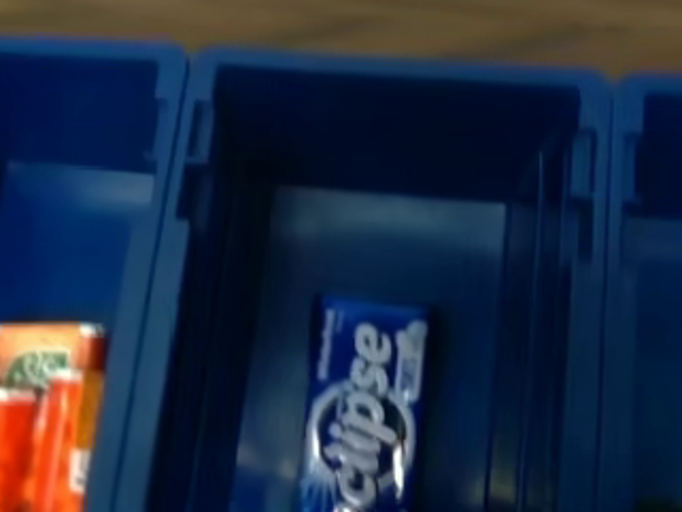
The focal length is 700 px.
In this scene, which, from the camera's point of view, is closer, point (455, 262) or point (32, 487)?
point (32, 487)

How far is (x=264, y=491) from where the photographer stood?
0.219 m

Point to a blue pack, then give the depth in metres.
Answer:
(360, 425), 0.204 metres

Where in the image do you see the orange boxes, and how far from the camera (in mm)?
(9,453), 199 mm

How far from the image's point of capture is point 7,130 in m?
0.222

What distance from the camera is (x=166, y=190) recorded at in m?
0.163

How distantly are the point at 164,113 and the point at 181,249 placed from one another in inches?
1.37

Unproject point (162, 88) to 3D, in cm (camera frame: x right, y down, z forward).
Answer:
(-4.4, -4.1, 17.0)

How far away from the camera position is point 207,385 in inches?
7.36

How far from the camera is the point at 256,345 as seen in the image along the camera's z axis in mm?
230

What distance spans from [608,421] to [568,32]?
0.536ft

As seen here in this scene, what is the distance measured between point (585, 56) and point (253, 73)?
0.139m

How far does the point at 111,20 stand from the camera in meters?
0.271

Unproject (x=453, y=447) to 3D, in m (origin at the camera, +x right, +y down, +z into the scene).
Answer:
(0.035, 0.061, 0.220)

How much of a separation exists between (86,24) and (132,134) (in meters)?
0.085

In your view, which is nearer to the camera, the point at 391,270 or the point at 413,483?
the point at 413,483

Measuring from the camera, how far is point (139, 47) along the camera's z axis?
173 mm

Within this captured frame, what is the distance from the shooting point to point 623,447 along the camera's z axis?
144 millimetres

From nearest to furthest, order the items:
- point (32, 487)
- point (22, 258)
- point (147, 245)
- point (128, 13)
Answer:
1. point (147, 245)
2. point (32, 487)
3. point (22, 258)
4. point (128, 13)
